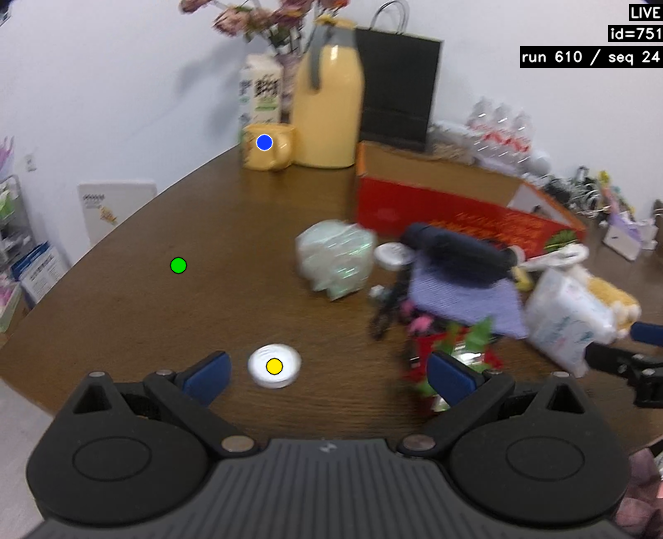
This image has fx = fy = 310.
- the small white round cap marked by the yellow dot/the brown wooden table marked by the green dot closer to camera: the small white round cap
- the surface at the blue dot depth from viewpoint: 508mm
